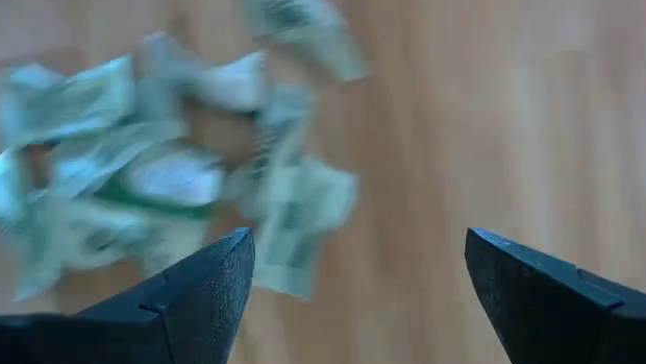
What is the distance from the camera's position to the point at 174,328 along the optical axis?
2.46 inches

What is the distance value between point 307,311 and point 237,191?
0.063m

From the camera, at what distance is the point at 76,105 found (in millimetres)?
143

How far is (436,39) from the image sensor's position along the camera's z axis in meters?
0.145

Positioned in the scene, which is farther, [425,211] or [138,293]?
[425,211]

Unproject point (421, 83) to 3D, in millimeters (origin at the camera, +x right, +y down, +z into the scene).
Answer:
(43, -43, 146)

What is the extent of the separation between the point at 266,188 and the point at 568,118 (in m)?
0.137

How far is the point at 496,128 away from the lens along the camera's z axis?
147mm

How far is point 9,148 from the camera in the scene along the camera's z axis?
0.147 m

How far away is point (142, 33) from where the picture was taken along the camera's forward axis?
14.6cm

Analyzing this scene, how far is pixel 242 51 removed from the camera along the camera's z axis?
0.479ft

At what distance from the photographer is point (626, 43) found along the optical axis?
5.69 inches

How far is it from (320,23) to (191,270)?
0.371 feet

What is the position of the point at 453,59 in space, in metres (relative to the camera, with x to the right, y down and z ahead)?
(0.057, -0.053, 0.145)

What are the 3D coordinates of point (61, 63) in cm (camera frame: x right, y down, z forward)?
(-11.3, -5.1, 14.7)

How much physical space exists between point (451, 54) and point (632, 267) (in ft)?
0.422

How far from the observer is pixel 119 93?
144mm

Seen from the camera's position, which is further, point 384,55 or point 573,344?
point 384,55

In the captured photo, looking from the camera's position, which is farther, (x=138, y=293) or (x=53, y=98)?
(x=53, y=98)

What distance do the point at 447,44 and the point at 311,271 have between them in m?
0.116

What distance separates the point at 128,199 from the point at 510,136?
16.7 centimetres
